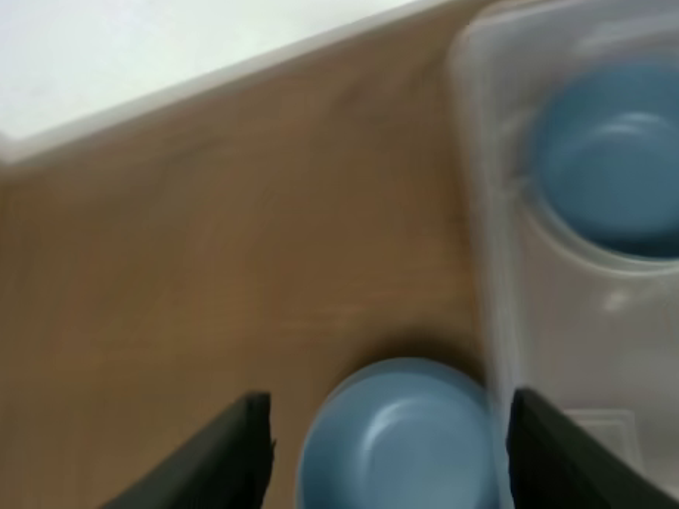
[INFO] sideways alignment to the light blue cup near x=645, y=163: 21.5 centimeters to the right
[INFO] forward reach from fingertips to the light blue cup near x=645, y=163: 30.1 centimeters
